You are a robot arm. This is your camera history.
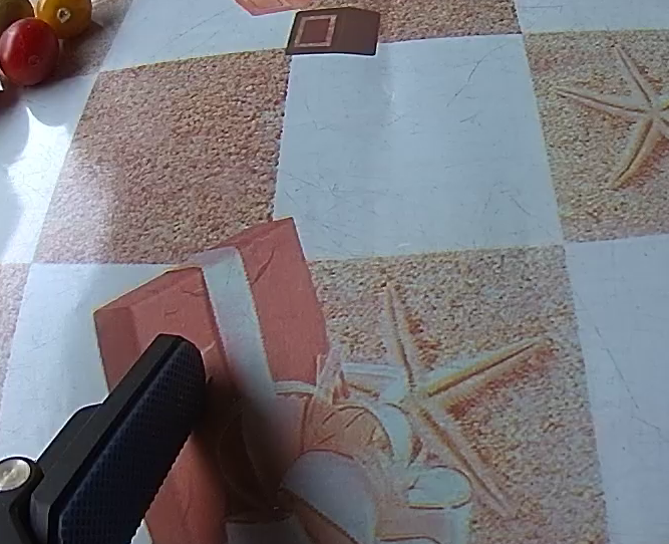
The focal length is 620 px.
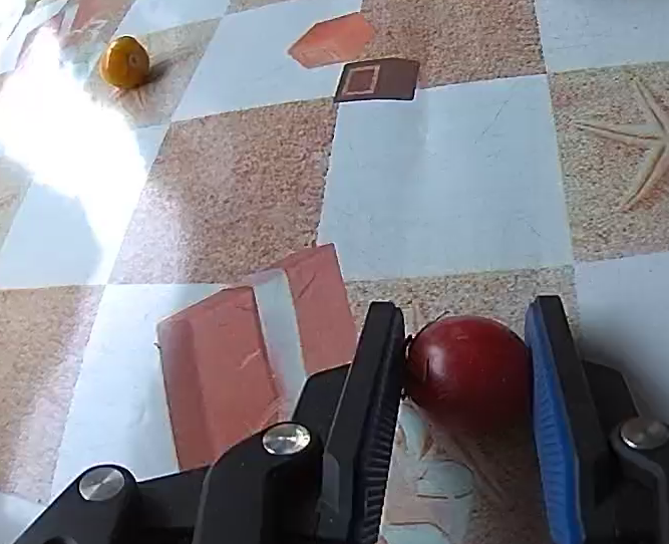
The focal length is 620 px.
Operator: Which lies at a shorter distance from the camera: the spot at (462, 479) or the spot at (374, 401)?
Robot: It looks like the spot at (374, 401) is nearer.
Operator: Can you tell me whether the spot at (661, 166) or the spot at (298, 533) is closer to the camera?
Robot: The nearer one is the spot at (298, 533).
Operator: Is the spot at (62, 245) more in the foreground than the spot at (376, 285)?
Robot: no
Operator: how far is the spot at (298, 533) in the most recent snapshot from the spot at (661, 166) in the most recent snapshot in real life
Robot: It's about 4.8 inches.
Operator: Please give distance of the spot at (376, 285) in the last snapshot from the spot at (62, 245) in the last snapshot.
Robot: Looks like 4.4 inches.
